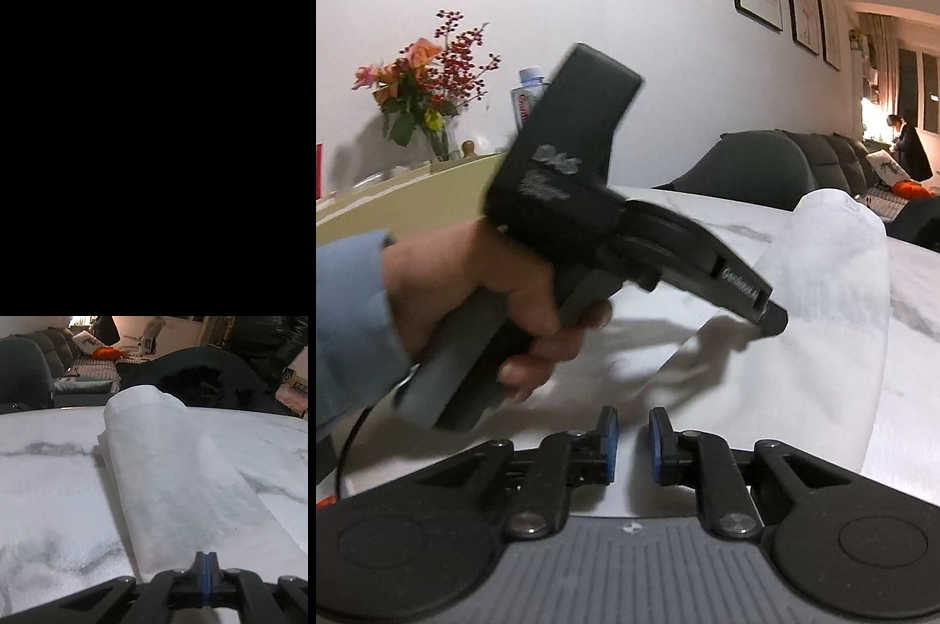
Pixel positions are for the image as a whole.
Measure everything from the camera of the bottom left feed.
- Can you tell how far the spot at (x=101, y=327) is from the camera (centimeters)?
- About 328.3 centimeters
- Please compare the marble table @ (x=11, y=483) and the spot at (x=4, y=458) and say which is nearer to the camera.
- The marble table @ (x=11, y=483)
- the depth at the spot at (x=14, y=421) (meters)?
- About 0.320 meters
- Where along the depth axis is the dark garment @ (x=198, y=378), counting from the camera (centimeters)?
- About 73.5 centimeters
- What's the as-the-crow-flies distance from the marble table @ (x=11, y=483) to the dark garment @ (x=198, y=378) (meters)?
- About 0.655 meters
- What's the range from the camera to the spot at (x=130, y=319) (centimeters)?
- About 401.6 centimeters
